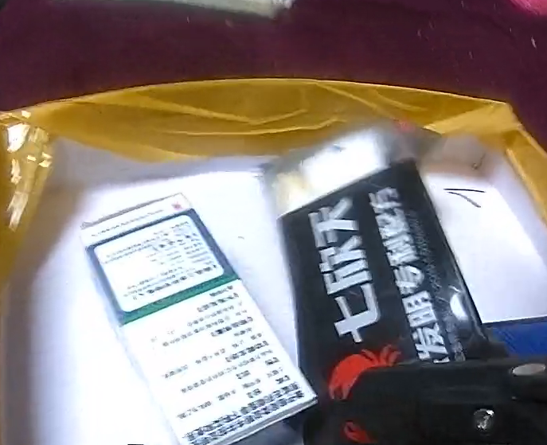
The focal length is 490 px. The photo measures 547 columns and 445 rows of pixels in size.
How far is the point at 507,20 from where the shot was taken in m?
0.44

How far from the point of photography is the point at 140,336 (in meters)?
0.11

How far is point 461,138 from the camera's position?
0.21 metres

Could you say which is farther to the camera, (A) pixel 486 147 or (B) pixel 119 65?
(B) pixel 119 65

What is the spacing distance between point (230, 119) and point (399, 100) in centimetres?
7.5

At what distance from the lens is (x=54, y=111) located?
0.540ft

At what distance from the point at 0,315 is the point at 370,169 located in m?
0.12

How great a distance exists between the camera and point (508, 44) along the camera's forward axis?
1.279 ft

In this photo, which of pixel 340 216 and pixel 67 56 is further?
pixel 67 56

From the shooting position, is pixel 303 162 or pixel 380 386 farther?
pixel 303 162

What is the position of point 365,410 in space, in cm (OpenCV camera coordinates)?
(2.2, 4.3, 10.6)

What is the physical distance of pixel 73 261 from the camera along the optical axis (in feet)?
0.52

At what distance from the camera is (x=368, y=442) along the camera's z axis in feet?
0.36

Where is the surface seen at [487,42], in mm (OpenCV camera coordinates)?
(184, -166, 381)

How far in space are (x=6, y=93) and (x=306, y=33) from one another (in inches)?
7.69

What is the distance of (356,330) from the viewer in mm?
123

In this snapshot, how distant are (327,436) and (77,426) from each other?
0.232 feet
